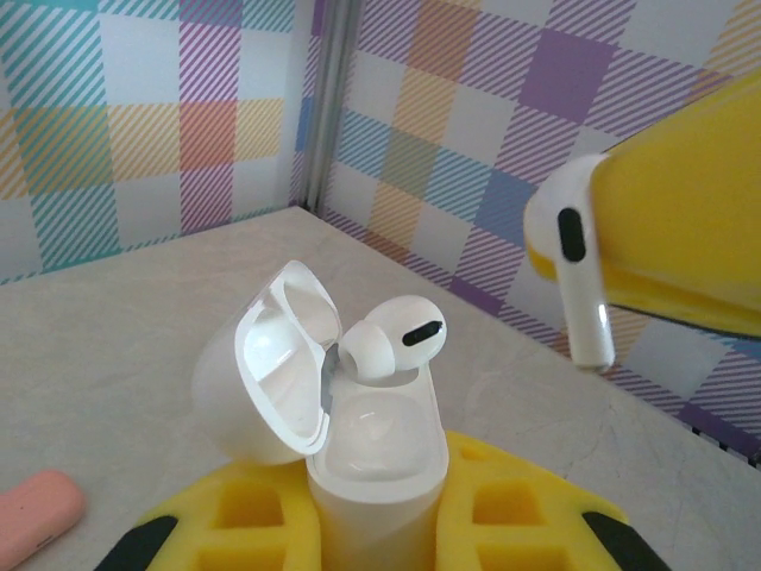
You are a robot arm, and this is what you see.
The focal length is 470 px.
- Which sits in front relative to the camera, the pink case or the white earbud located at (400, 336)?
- The white earbud
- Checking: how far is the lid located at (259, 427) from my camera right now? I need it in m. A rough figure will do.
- 0.06 meters
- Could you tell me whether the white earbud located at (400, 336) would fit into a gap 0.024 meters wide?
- Yes
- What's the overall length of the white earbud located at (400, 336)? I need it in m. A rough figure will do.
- 0.02 meters
